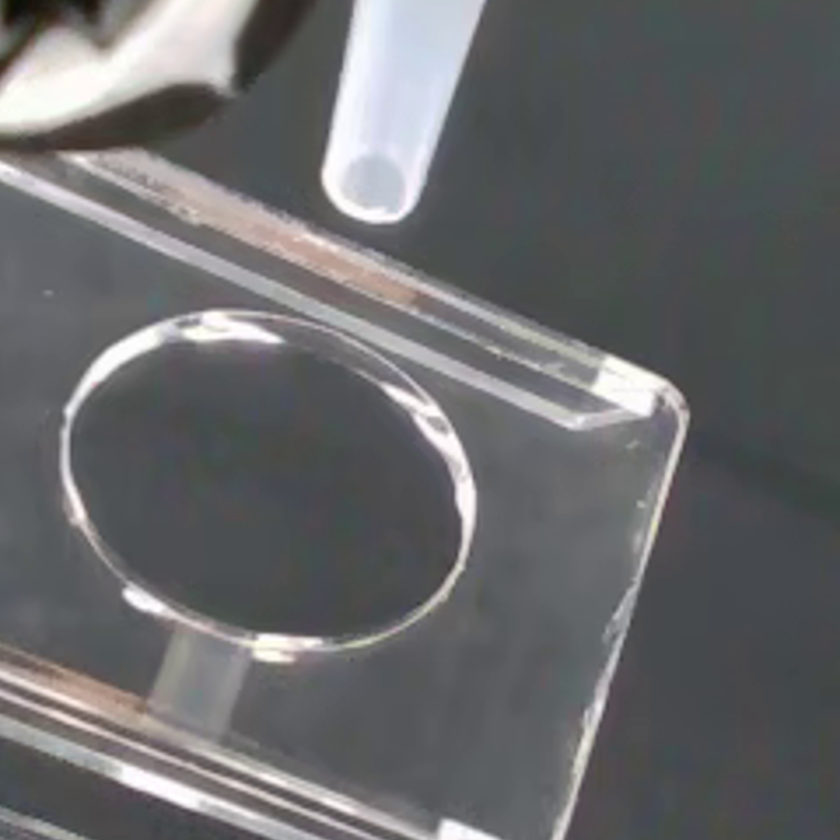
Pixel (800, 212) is 0.0 cm above the tabletop.
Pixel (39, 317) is 18.8 cm above the tabletop.
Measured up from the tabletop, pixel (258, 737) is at 18.6 cm.
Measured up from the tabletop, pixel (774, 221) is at 0.0 cm.
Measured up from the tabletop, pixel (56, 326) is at 18.8 cm.
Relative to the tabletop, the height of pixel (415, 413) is 18.9 cm.
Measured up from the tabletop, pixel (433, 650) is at 18.7 cm.
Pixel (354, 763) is 18.6 cm above the tabletop.
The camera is 37.3 cm above the tabletop.
